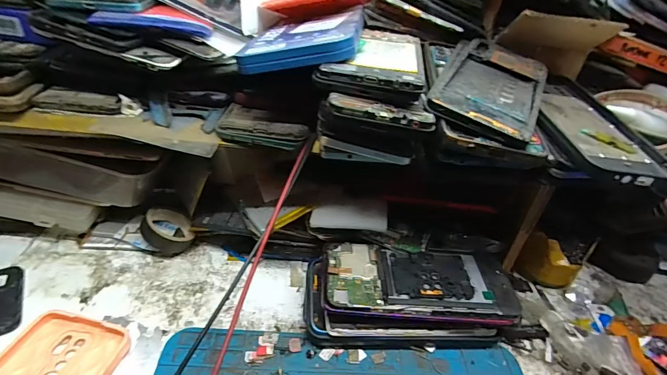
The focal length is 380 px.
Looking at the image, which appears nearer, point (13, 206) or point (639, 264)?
point (13, 206)

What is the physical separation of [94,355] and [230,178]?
7.66 inches

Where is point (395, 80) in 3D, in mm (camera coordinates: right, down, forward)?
(41, -70, 246)

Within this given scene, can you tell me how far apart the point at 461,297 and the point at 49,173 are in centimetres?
52.1

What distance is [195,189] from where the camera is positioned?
1.309 feet

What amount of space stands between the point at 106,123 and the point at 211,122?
0.08 metres

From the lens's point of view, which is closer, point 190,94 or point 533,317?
point 190,94

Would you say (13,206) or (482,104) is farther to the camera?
(13,206)

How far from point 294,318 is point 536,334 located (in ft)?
0.73

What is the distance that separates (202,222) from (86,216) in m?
0.12

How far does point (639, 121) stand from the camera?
348mm

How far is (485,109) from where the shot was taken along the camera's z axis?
265mm

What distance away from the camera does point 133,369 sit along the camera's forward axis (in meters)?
0.29

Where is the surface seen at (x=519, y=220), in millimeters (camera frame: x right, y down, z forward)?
(176, 31, 355)

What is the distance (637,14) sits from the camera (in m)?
0.36

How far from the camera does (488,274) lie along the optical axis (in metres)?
0.34

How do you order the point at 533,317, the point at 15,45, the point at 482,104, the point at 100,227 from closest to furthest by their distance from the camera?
the point at 482,104 < the point at 15,45 < the point at 533,317 < the point at 100,227

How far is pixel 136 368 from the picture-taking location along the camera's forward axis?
29.1cm

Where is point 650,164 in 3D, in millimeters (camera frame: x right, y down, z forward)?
(236, -17, 281)

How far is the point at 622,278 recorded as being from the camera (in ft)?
1.38

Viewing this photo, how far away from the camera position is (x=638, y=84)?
40.6 centimetres

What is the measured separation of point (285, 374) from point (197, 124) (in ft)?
0.70

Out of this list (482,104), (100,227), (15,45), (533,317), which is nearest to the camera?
(482,104)
